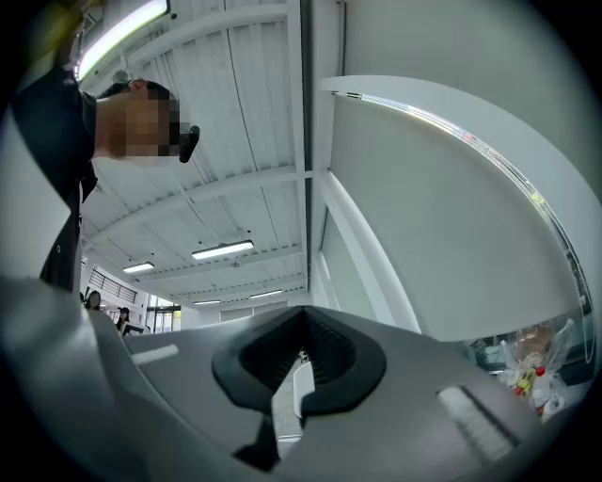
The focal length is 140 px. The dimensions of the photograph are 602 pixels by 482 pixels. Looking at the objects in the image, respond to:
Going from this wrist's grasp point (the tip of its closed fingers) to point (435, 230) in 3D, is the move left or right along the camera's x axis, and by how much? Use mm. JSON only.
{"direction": "right", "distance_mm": 539}

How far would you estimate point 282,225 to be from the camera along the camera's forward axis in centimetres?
254.5

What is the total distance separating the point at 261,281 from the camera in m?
4.386

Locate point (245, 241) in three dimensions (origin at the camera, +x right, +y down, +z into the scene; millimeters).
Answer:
(-967, 49, 2221)

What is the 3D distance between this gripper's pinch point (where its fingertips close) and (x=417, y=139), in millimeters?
729

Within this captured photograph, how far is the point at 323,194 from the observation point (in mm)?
1489

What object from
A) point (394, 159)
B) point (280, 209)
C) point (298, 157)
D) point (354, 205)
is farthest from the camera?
point (280, 209)

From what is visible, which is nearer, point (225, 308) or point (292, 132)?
point (292, 132)

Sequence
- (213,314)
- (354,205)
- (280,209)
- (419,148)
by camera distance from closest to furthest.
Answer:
(419,148) → (354,205) → (280,209) → (213,314)

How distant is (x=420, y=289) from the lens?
57.7cm

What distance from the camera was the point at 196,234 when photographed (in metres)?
2.204

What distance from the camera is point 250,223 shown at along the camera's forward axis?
232.3 centimetres

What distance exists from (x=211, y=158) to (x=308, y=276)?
398.1 centimetres

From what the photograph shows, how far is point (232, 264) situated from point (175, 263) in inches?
64.23

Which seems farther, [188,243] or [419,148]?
[188,243]

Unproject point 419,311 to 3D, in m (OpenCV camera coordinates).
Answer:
(0.604, 0.384, 0.583)

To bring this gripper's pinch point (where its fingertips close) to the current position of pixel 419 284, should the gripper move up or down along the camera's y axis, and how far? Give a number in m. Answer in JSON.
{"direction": "down", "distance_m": 0.181}

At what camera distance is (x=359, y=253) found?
0.940 meters

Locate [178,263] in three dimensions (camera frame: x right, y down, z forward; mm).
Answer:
(-2996, 582, 2683)

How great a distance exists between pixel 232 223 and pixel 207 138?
134.2cm

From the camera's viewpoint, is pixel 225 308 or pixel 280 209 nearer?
pixel 280 209

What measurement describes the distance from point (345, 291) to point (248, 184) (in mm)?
1830

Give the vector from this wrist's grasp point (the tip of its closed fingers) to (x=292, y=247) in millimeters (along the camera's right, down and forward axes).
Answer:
(-288, 140, 3051)

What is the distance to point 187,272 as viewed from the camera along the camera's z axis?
290.4 cm

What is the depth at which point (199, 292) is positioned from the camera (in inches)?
167.78

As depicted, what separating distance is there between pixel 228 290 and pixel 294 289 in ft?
8.777

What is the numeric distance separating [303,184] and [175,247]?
2.767 meters
